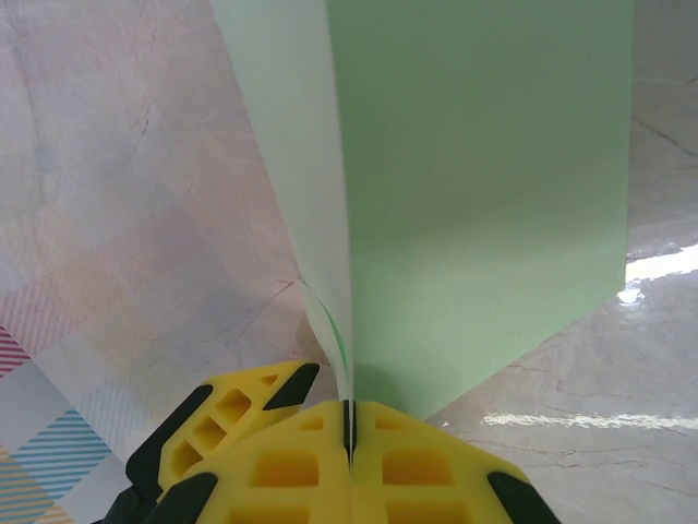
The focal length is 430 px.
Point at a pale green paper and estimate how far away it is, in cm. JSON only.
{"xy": [478, 168], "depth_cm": 9.7}
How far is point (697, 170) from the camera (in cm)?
7.9
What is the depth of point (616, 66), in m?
0.077
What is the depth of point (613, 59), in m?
0.076
